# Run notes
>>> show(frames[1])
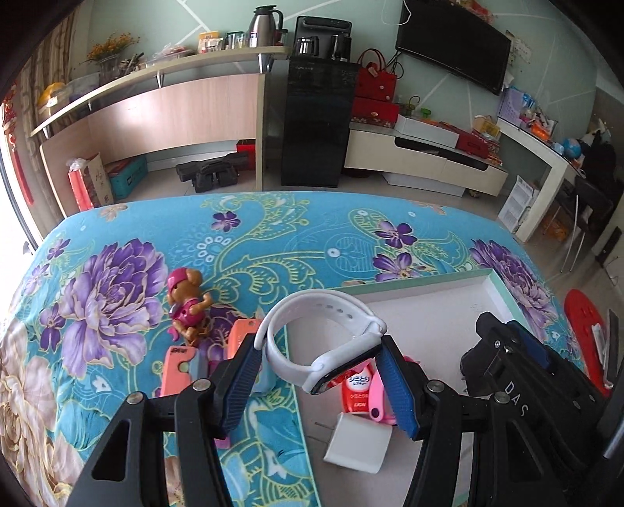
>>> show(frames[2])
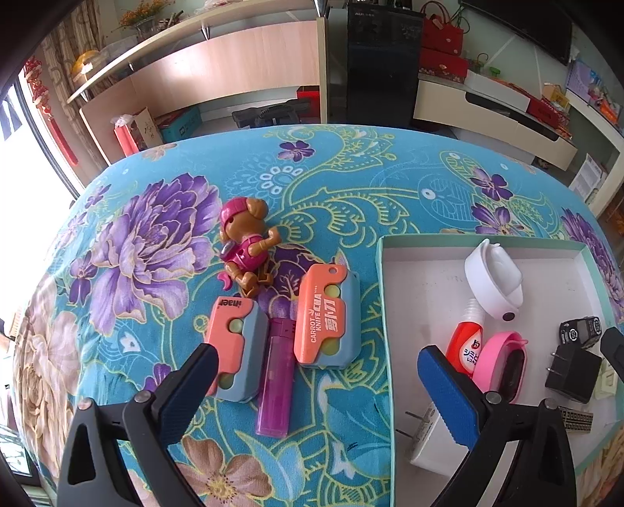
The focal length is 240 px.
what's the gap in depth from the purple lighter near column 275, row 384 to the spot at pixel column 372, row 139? 14.4 cm.
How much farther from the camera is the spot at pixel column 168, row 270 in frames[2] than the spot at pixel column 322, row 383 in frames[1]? 10.2 cm.
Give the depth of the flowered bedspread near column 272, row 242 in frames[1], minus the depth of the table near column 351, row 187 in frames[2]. 7.3 cm.
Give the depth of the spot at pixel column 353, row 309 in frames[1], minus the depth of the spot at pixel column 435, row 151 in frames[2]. -14.1 cm.
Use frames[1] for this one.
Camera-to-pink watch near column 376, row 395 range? 15.2 cm.
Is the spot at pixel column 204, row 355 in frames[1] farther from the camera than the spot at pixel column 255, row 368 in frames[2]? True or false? True.
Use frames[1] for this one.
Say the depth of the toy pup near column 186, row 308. 20.3 cm.
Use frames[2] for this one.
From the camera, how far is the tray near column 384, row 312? 13.0 cm.
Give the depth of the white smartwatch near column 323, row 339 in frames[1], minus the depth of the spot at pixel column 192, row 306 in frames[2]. 4.5 cm.
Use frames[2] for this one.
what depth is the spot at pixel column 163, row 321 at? 16.3 cm.
